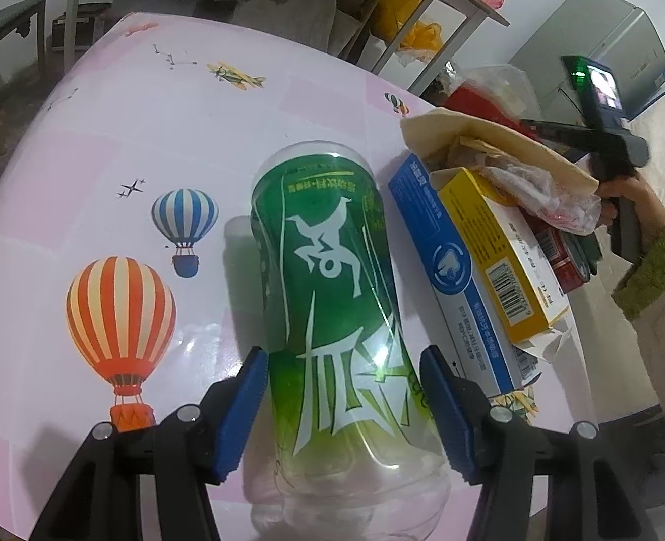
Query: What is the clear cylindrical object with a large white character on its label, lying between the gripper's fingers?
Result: A plastic bottle
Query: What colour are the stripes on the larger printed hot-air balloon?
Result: The larger balloon has orange and cream stripes.
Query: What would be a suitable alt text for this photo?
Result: A gripper reaches toward an item on a patterned tabletop, with boxes and packaging piled to the right.
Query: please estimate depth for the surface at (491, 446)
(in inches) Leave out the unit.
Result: 2.5
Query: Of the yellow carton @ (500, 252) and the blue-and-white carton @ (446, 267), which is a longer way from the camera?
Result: blue-and-white carton
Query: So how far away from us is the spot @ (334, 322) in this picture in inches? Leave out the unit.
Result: 4.4
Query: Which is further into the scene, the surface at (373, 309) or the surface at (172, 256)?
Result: surface at (172, 256)
